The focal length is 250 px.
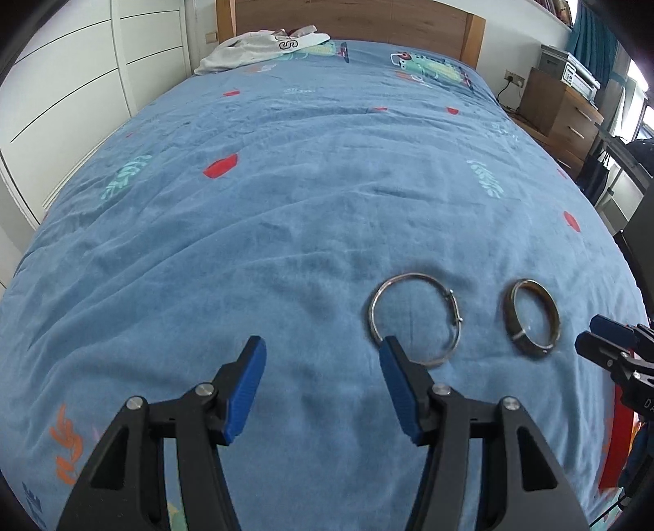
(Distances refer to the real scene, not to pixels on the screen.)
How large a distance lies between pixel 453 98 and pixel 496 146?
36.3cm

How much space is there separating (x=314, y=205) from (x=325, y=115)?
0.771 feet

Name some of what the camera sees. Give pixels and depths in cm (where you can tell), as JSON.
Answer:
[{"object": "bed", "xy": [285, 204], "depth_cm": 21.4}, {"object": "silver bangle", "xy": [415, 321]}]

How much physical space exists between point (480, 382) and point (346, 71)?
34.17 inches

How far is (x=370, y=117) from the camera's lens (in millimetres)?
349

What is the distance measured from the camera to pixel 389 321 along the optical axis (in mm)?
164

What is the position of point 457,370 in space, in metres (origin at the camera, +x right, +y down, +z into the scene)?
(0.090, 0.064, 0.144)

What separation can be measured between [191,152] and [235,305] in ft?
0.820

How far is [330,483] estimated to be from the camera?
10.9 centimetres

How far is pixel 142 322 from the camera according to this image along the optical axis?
149mm

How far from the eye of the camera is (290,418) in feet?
0.422

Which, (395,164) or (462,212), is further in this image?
(395,164)

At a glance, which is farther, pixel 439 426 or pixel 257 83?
pixel 257 83

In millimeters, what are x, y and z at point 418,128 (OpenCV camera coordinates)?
(158, -245, 347)

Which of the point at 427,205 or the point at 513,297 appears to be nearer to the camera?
the point at 513,297

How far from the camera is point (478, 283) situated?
0.178 metres

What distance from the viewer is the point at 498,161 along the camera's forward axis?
1.074ft

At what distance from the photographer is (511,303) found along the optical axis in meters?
0.164
